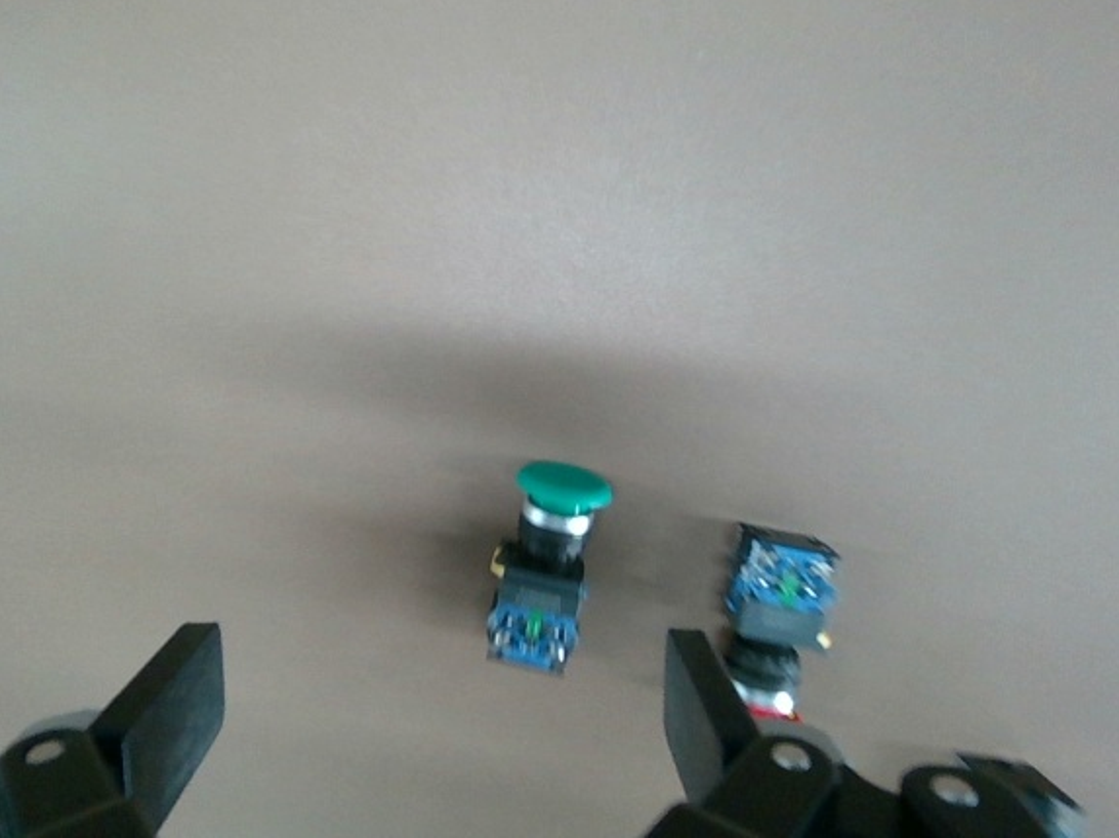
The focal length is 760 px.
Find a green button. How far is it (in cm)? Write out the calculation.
Position in the image: (559, 487)
Opposite edges: (522, 488), (610, 488)
Span in pixels = 610 - 522 = 88 px
Physical span ≈ 3.5 cm
Distance from the camera = focal length * physical span / span in pixels = 760 * 3.5 / 88 = 30.2 cm
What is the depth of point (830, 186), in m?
0.30
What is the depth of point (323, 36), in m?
0.31
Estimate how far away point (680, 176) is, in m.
0.30
